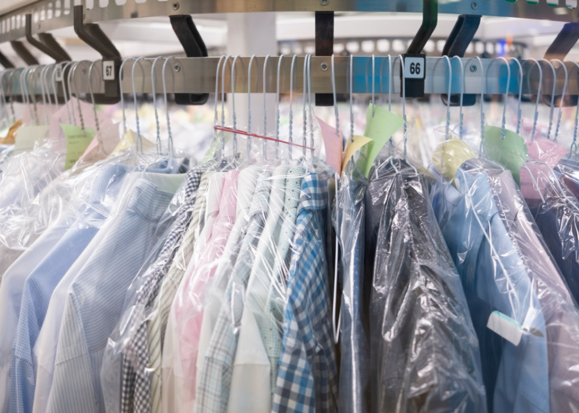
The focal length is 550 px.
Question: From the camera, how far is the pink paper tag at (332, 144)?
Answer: I'd estimate 0.677 m.

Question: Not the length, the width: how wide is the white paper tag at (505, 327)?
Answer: Close to 0.020 m.

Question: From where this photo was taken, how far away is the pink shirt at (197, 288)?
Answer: Approximately 0.590 m.

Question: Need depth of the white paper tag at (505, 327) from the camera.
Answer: Looks like 0.536 m.

